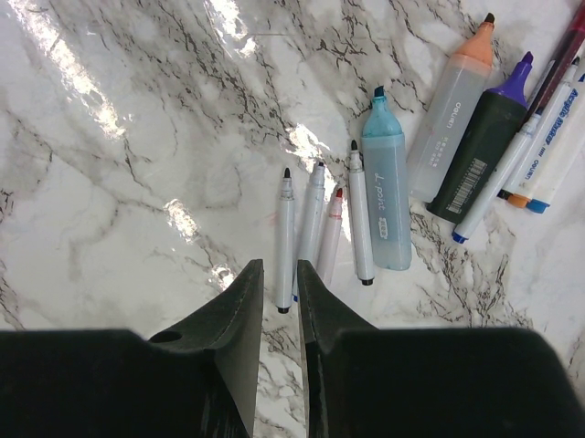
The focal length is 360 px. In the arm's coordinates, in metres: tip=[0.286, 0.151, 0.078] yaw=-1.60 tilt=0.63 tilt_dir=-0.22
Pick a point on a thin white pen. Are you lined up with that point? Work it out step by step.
Thin white pen: at (285, 228)
Where the gripper would land if lowered straight down: (269, 226)
Error right in the picture ~ 0.010 m
Error up in the picture ~ -0.002 m
Picture right, in the arm's axes = (cos(yaw), sin(yaw)) = (cos(-1.60), sin(-1.60)) = (-0.029, -1.000)
Picture up, in the arm's axes = (-sin(yaw), cos(yaw)) = (1.000, -0.029)
Move = error right * picture right + error up * picture up = 0.010 * (-0.029, -1.000) + (-0.002) * (1.000, -0.029) = (-0.002, -0.010) m
Goal = tip + move = (0.286, 0.151) + (-0.002, -0.010) = (0.284, 0.141) m
Distance to move = sqrt((-0.002)**2 + (-0.010)**2) = 0.010 m
Lined up (within 0.02 m)? 0.010 < 0.02, so yes
